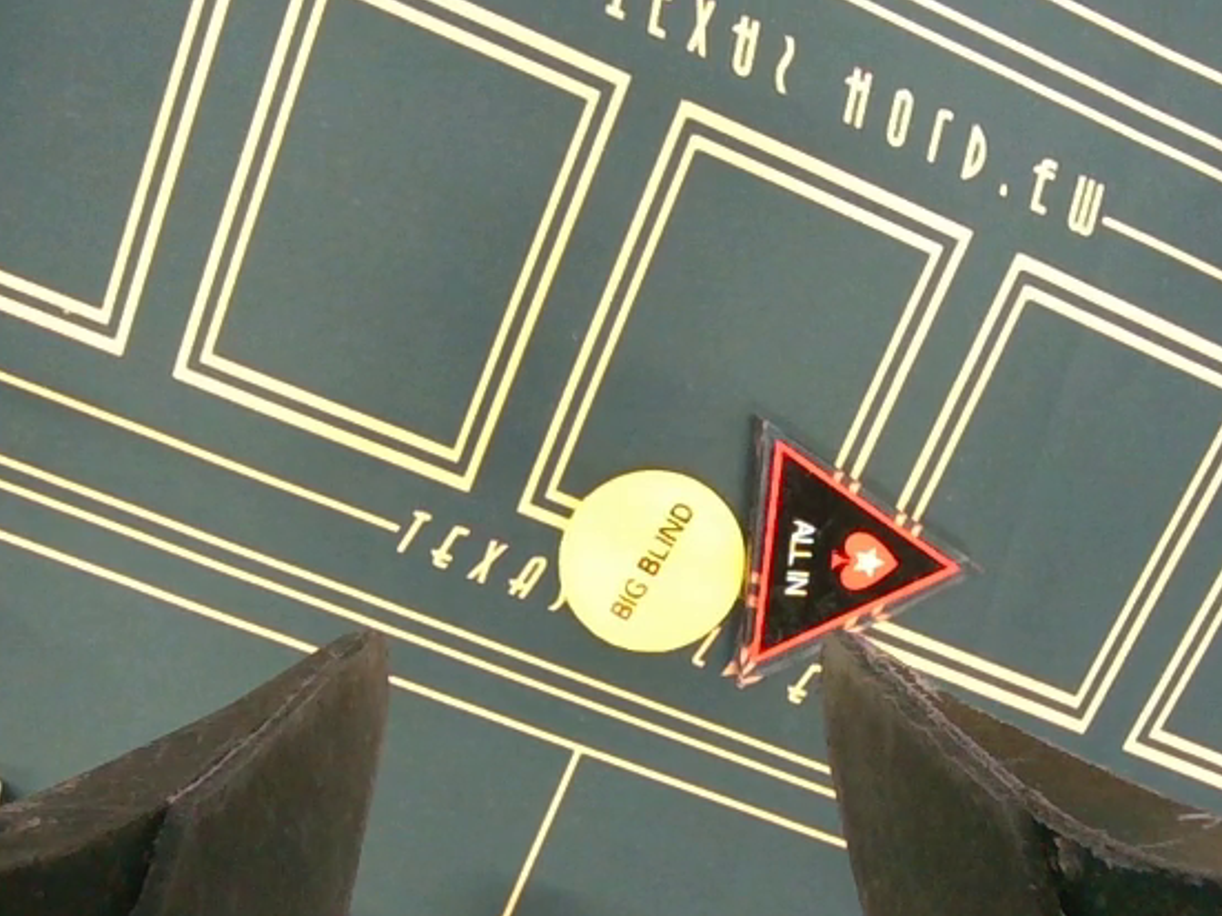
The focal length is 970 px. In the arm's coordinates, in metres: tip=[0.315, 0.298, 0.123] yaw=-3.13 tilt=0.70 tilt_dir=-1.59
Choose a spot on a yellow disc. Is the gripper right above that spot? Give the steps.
Yellow disc: at (653, 557)
Where the gripper would land: (592, 591)
Gap right in the picture: about 0.015 m
Gap up in the picture: about 0.009 m
Picture right, in the arm's axes = (cos(yaw), sin(yaw)) = (cos(-3.13), sin(-3.13)) = (-1.000, -0.012)
Picture up, in the arm's axes = (-sin(yaw), cos(yaw)) = (0.012, -1.000)
Move = gap right * picture right + gap up * picture up = 0.015 * (-1.000, -0.012) + 0.009 * (0.012, -1.000) = (-0.015, -0.009) m
Goal = tip + move = (0.315, 0.298) + (-0.015, -0.009) = (0.300, 0.289) m
Length of the move = sqrt((-0.015)^2 + (-0.009)^2) = 0.017 m
Lined up (within 0.02 m)? 0.017 < 0.02, so yes
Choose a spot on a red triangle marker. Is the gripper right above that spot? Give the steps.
Red triangle marker: at (843, 566)
Where the gripper would land: (592, 591)
Gap right in the picture: about 0.064 m
Gap up in the picture: about 0.006 m
Picture right, in the arm's axes = (cos(yaw), sin(yaw)) = (cos(-3.13), sin(-3.13)) = (-1.000, -0.012)
Picture up, in the arm's axes = (-sin(yaw), cos(yaw)) = (0.012, -1.000)
Move = gap right * picture right + gap up * picture up = 0.064 * (-1.000, -0.012) + 0.006 * (0.012, -1.000) = (-0.064, -0.007) m
Goal = tip + move = (0.315, 0.298) + (-0.064, -0.007) = (0.251, 0.291) m
Length of the move = sqrt((-0.064)^2 + (-0.007)^2) = 0.064 m
Lined up (within 0.02 m)? 0.064 >= 0.02, so no
